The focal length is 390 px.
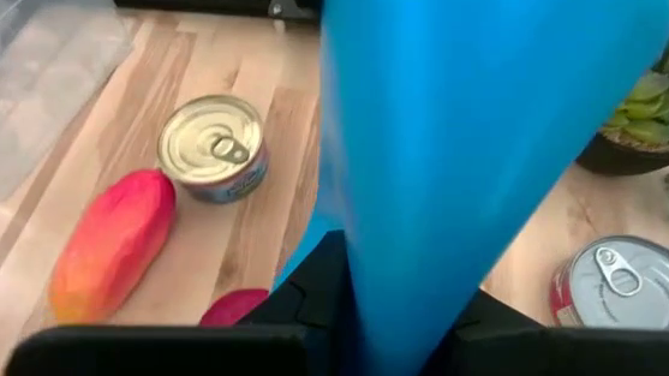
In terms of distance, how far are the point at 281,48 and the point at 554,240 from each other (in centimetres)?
33.7

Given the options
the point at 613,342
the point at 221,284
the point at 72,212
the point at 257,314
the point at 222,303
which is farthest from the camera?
the point at 72,212

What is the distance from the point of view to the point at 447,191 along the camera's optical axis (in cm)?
6.9

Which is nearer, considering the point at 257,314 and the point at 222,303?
the point at 257,314

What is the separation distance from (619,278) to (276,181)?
27.2cm

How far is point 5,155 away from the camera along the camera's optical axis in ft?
1.011

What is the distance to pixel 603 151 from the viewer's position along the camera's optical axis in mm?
301

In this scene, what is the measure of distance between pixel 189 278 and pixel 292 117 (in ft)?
0.594

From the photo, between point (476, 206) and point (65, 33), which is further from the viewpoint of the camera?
point (65, 33)

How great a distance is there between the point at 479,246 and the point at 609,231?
1.038 feet

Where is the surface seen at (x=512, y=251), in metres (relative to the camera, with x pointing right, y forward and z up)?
(0.141, 0.315, -0.051)

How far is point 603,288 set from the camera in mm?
272

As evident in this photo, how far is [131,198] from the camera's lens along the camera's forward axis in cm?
29.6

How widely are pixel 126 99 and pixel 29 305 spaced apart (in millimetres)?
219

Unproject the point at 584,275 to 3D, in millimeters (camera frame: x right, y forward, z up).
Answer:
(176, 278, -62)

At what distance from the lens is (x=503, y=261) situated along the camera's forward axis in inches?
12.25

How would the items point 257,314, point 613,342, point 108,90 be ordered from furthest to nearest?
point 108,90 > point 257,314 > point 613,342

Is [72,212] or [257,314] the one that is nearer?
[257,314]

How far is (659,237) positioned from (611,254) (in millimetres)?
68

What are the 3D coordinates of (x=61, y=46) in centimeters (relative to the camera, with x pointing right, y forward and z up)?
(-22.8, 31.8, 11.8)

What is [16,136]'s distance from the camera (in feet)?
1.020

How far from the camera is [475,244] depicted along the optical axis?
72 mm

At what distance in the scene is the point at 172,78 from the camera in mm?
428
